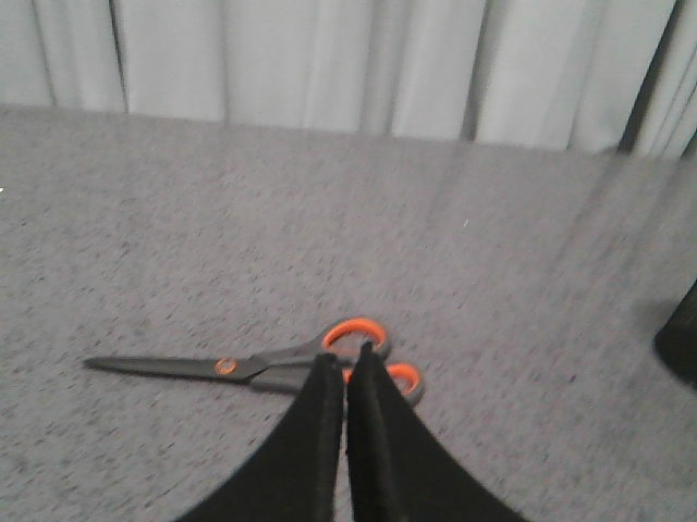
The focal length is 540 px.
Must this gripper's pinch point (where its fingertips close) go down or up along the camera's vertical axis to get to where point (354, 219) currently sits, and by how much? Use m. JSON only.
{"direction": "up", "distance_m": 0.052}

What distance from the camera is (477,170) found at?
0.616 metres

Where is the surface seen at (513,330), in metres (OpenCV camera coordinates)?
(0.121, 0.067, 0.399)

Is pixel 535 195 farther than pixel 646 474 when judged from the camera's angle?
Yes

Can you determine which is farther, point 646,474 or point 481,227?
point 481,227

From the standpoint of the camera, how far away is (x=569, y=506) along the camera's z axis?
290 millimetres

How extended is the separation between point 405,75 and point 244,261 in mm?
321

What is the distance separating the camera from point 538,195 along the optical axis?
1.922 ft

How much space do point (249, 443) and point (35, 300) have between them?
174 millimetres

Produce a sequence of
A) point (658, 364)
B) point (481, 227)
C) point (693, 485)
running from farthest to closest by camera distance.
point (481, 227)
point (658, 364)
point (693, 485)

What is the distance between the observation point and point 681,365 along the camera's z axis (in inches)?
15.11

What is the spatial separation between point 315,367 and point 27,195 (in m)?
0.423

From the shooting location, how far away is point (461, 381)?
13.82 inches

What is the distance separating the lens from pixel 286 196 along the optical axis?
0.503 meters

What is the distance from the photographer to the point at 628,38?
2.168 ft

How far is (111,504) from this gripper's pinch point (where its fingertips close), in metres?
0.201

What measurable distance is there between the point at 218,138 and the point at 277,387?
338mm

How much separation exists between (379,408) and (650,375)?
365 millimetres

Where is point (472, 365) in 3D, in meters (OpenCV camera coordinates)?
(0.083, 0.085, 0.363)

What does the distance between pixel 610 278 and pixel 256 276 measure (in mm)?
308

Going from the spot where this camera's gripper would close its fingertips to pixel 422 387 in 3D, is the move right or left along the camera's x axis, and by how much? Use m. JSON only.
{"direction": "right", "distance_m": 0.045}

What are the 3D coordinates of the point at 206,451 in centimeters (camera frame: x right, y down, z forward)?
(-7.5, 11.1, 28.4)

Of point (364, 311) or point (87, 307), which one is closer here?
point (87, 307)

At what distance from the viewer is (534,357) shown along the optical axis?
1.242 ft

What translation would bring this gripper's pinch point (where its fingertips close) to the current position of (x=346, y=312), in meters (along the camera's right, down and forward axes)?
(-0.001, 0.020, 0.270)

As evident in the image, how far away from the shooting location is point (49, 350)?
320 millimetres

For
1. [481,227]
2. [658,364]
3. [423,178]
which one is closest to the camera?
[658,364]
